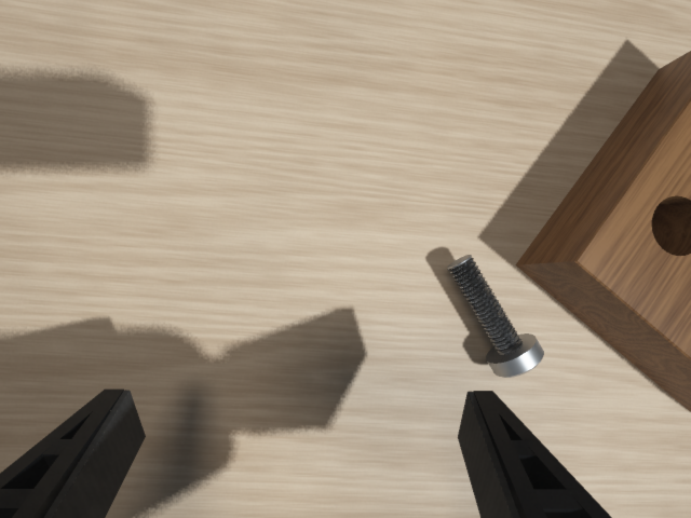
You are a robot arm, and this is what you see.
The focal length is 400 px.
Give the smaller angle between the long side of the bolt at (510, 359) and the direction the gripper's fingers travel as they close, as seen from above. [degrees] 59 deg
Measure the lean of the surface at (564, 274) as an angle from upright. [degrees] 0 deg
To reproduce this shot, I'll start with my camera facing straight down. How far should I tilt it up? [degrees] 8 deg
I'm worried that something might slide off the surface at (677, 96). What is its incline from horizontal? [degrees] 90 deg
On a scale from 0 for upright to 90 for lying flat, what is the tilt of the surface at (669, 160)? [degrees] 90 deg
